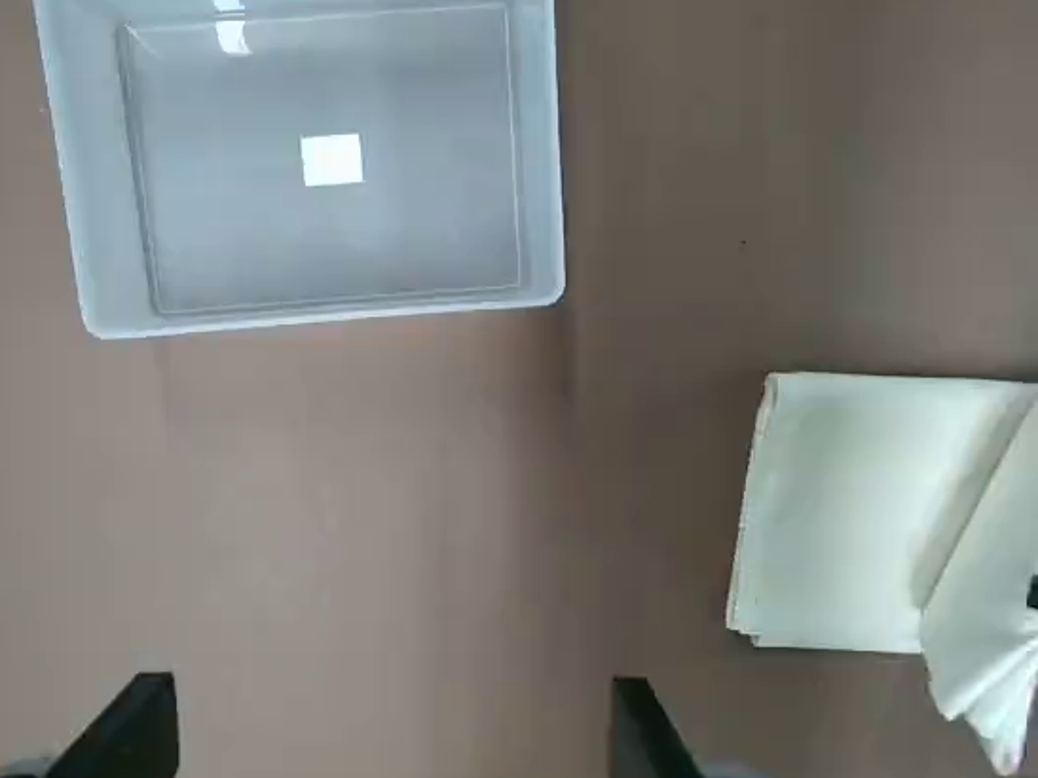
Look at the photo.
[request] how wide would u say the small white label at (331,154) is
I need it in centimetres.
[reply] approximately 5 cm
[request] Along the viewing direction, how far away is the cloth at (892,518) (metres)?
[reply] approximately 0.62 m
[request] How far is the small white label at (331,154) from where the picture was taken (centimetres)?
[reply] approximately 57 cm
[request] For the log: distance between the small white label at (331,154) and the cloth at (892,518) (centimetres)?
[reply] approximately 55 cm
